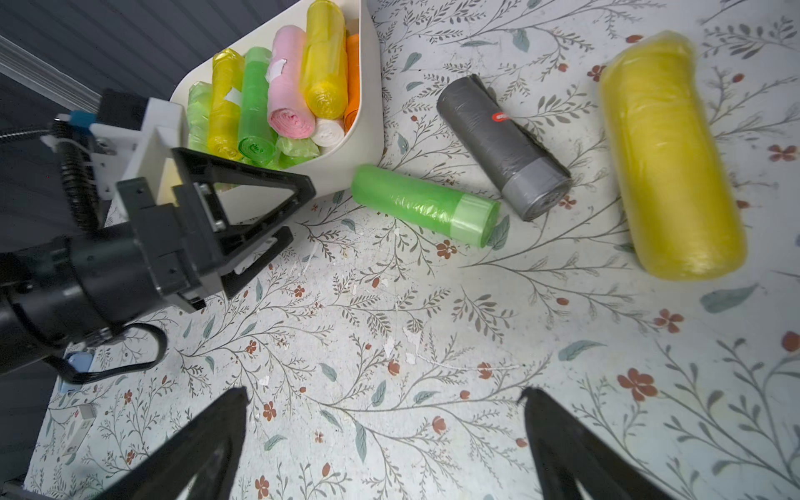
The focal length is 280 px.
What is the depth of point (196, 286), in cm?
15.1
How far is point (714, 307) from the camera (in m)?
0.19
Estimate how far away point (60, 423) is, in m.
0.47
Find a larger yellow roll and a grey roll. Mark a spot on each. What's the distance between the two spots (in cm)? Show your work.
Larger yellow roll: pixel (687, 231), depth ≈ 17.3 cm
Grey roll: pixel (529, 176), depth ≈ 22.5 cm
Gap across the image ≈ 8.4 cm
Depth gap = 22.5 − 17.3 = 5.2 cm
Total distance = √(gap across the image² + depth gap²) = √(8.4² + 5.2²) = 9.9 cm
